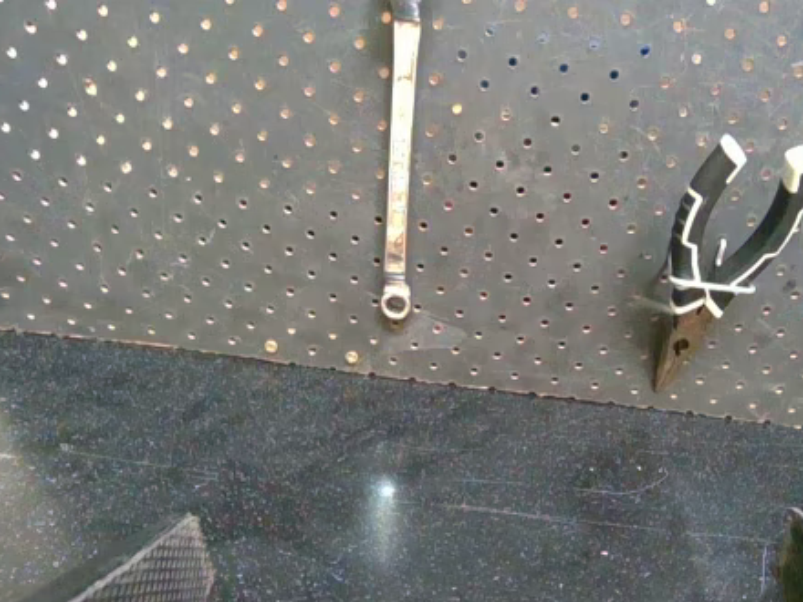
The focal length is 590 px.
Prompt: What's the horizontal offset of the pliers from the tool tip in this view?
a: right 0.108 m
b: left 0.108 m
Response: a

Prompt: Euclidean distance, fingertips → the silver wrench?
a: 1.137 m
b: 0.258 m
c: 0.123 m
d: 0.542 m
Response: b

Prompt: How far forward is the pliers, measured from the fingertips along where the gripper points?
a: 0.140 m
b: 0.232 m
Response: b

